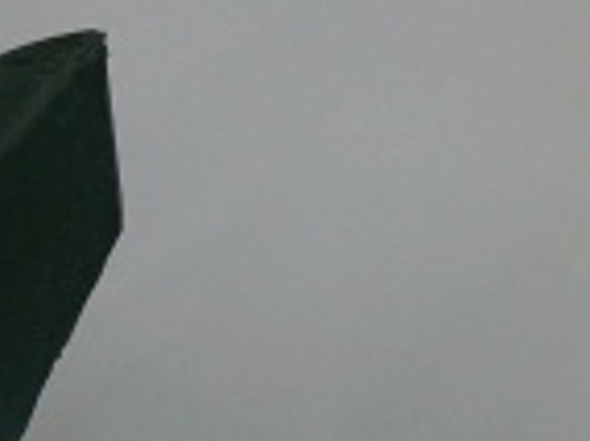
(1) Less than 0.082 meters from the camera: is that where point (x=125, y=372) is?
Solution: No
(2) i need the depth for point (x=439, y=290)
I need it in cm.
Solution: That's 21.4 centimeters.
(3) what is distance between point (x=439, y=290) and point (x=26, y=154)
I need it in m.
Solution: I get 0.145 meters.
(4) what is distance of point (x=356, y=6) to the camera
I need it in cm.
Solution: Somewhere near 28.4 centimeters.
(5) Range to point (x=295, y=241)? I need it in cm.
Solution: Maybe 22.2 centimeters.
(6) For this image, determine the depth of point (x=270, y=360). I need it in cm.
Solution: Maybe 20.1 centimeters.
